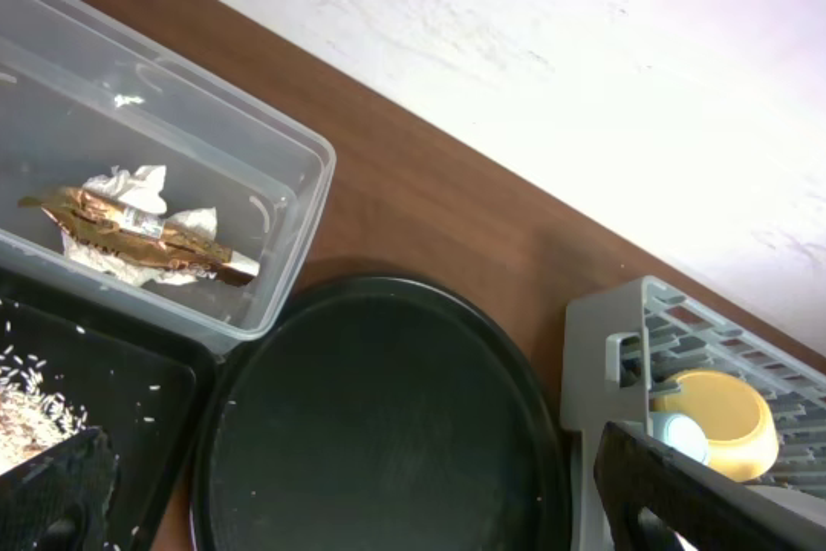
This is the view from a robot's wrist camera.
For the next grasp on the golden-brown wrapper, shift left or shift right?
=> Left.
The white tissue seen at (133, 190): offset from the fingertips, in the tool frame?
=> Left: 17.5 centimetres, down: 3.5 centimetres, forward: 29.9 centimetres.
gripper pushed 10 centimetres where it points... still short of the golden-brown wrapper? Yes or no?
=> Yes.
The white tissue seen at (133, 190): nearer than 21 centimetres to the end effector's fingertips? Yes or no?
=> No.
